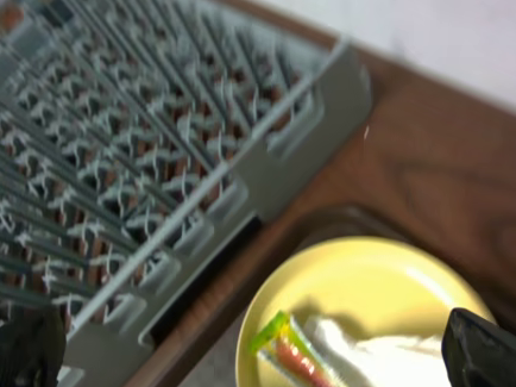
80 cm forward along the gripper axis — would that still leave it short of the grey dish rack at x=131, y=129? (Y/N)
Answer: N.
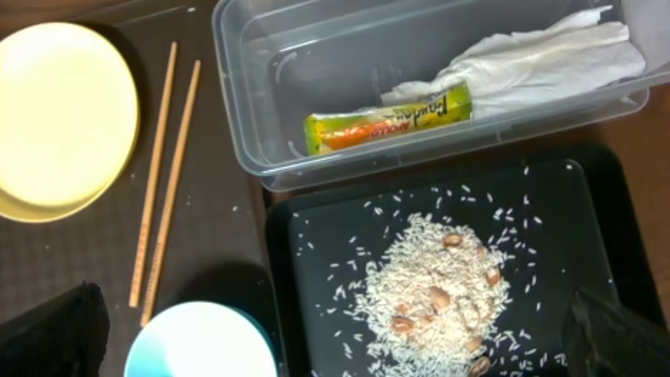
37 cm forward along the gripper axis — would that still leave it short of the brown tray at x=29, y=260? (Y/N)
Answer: N.
